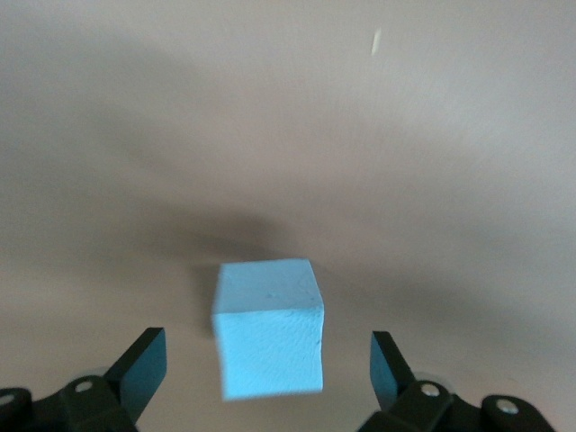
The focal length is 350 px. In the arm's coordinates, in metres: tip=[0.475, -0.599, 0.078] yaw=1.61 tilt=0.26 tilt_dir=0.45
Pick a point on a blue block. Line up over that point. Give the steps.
Blue block: pixel (269, 328)
Going straight down, the gripper lands at: (268, 351)
Error right in the image: about 0.001 m
Error up in the image: about 0.017 m
Image right, in the arm's axes = (cos(yaw), sin(yaw)) = (cos(1.61), sin(1.61)) = (-0.039, 0.999)
Image up, in the arm's axes = (-sin(yaw), cos(yaw)) = (-0.999, -0.039)
Move = error right * image right + error up * image up = 0.001 * (-0.039, 0.999) + 0.017 * (-0.999, -0.039) = (-0.017, 0.000) m
New position = tip + move = (0.475, -0.599) + (-0.017, 0.000) = (0.458, -0.599) m
Distance to move = sqrt((-0.017)^2 + 0.000^2) = 0.017 m
Lined up before the move (within 0.02 m)? 0.017 < 0.02, so yes
